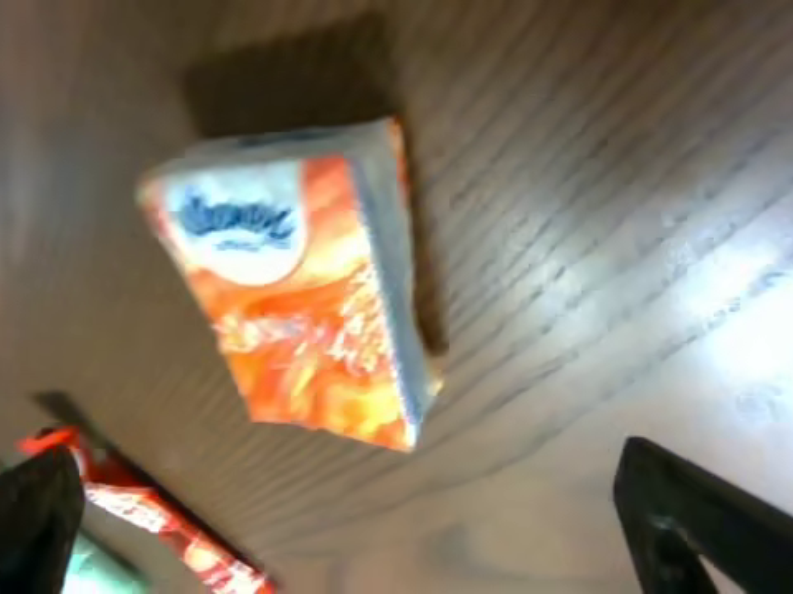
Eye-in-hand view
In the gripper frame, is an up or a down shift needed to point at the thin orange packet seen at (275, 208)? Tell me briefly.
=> Move the gripper up.
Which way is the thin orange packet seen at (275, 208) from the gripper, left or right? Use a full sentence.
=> The thin orange packet seen at (275, 208) is positioned to the gripper's left.
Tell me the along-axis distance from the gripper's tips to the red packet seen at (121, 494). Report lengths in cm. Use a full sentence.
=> In the gripper's forward direction, the gap from the tips to the red packet seen at (121, 494) measures 11.9 cm.
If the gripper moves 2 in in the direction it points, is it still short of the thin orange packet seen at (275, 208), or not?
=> no
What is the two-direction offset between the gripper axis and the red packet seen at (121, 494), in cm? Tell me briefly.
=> Move 10.4 cm left and 12.1 cm down.
